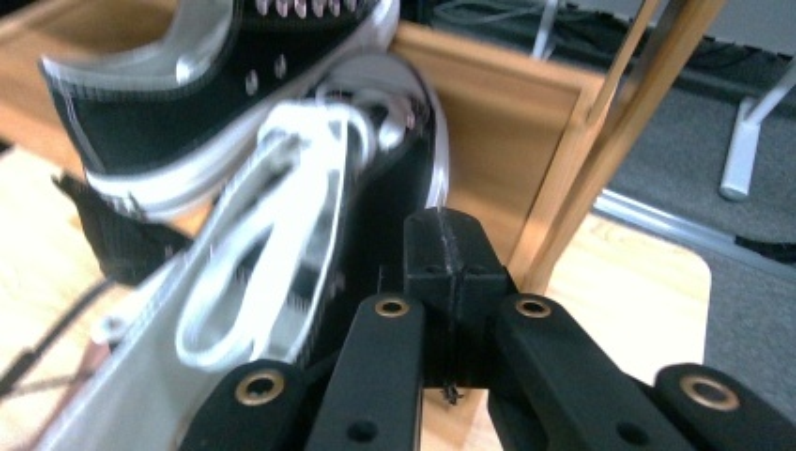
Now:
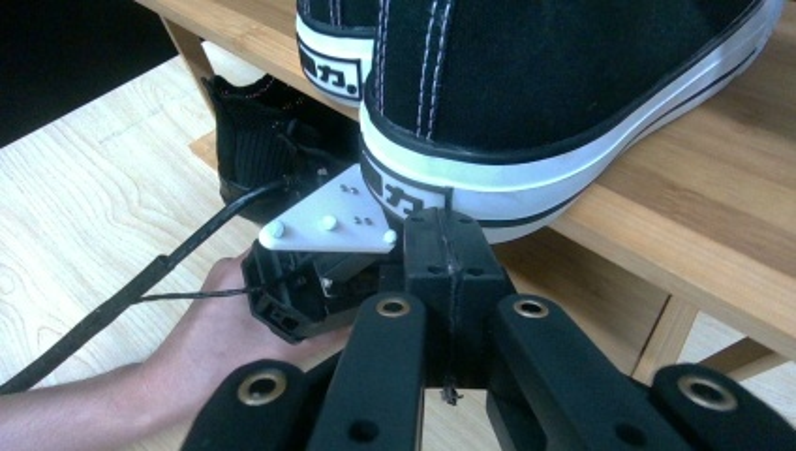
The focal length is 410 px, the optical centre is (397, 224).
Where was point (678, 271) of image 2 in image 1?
hidden
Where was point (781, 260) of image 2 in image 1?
hidden
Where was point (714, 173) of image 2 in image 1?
hidden
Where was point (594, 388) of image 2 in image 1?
on the gripper
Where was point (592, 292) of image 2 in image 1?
hidden
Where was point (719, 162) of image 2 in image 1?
hidden
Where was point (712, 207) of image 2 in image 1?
hidden
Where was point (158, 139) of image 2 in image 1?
[34, 218]
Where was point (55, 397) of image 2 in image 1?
out of view
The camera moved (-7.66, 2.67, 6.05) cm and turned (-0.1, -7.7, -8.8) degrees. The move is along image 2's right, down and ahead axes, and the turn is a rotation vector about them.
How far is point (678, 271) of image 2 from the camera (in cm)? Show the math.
Match in image 1: hidden, so can't triangulate
Depth by eye ~ 12.2 cm
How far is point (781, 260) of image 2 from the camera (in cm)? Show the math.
Match in image 1: hidden, so can't triangulate
Depth by eye ~ 12.7 cm
